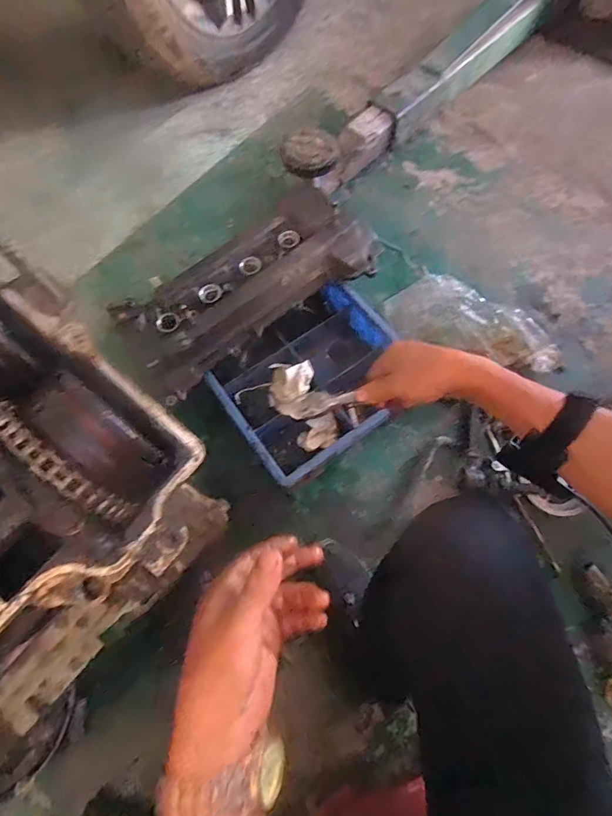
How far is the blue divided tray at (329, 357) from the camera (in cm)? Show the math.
Edge pixels: (241, 434), (390, 328)
True span ≈ 33.4 cm
Apparent span = √((390 − 241)² + (434 − 328)²) = 183 px
Focal length ≈ 430 px
Depth = focal length × true span ÷ apparent span = 430 × 33.4 ÷ 183 = 78.5 cm
